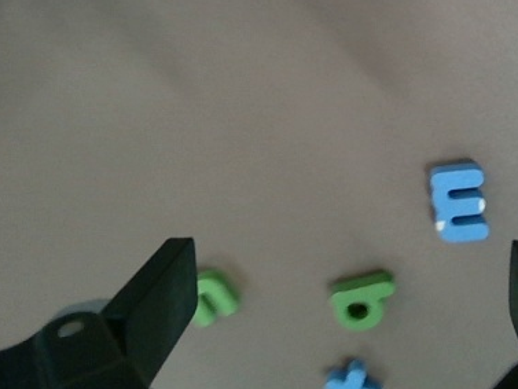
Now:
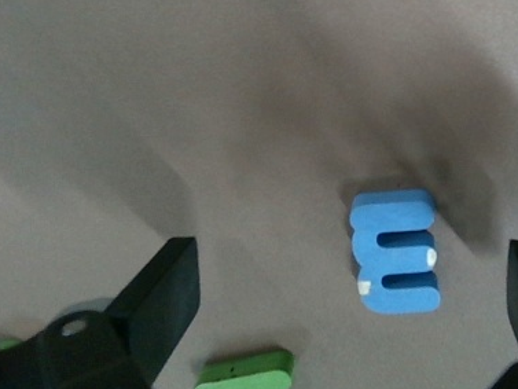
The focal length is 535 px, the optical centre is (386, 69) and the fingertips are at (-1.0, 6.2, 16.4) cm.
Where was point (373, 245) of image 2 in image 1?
[445, 198]
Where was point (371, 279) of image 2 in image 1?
[444, 220]
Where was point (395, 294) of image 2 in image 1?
[459, 229]
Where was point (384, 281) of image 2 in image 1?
[452, 220]
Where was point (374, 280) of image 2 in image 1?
[446, 221]
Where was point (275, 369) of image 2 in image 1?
[384, 281]
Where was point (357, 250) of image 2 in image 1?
[435, 202]
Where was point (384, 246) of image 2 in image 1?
[452, 199]
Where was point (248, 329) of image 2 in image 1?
[361, 257]
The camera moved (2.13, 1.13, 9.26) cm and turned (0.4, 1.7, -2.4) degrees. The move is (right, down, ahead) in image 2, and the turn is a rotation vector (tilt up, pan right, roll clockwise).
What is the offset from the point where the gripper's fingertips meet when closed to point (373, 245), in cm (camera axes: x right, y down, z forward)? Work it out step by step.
Match in image 1: (445, 198)
Lens distortion: small
Without the rotation = (445, 198) rotated by (-0.4, -1.7, 2.4) degrees = (424, 204)
Shift in x = 424 - 373 = 51 px
Pixels from centre = 424 - 386 = 38 px
Depth = (focal length · move right - pixels from centre · move ahead) / shift = (535 · 2.13 - 38 · 9.26) / 51 = (1139.55 - 351.88) / 51 = 787.67 / 51 = 15.4 cm
Right of the camera = (x - centre x) · depth / focal length = (373 - 386) · 15.4 / 535 = -0.4 cm
Down from the camera = (y - centre y) · depth / focal length = (245 - 69) · 15.4 / 535 = 5.1 cm
Offset = (right, down, depth) - fingertips = (-0.4, 5.1, 15.4) - (-1.0, 6.2, 16.4) = (0.6, -1.1, -1.0) cm
Between the fingers? maybe
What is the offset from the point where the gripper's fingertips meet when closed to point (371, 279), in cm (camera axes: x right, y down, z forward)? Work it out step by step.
Match in image 1: (444, 220)
Lens distortion: small
Without the rotation = (444, 220) rotated by (-0.4, -1.7, 2.4) degrees = (422, 226)
Shift in y = 226 - 279 = -53 px
Pixels from centre = 226 - 69 = 157 px
Depth = (focal length · move down - pixels from centre · move ahead) / shift = (535 · 1.13 - 157 · 9.26) / (-53) = (604.55 - 1453.82) / (-53) = -849.27 / (-53) = 16.0 cm
Right of the camera = (x - centre x) · depth / focal length = (371 - 386) · 16.0 / 535 = -0.4 cm
Down from the camera = (y - centre y) · depth / focal length = (279 - 69) · 16.0 / 535 = 6.3 cm
Offset = (right, down, depth) - fingertips = (-0.4, 6.3, 16.0) - (-1.0, 6.2, 16.4) = (0.6, 0.1, -0.4) cm
Between the fingers? yes
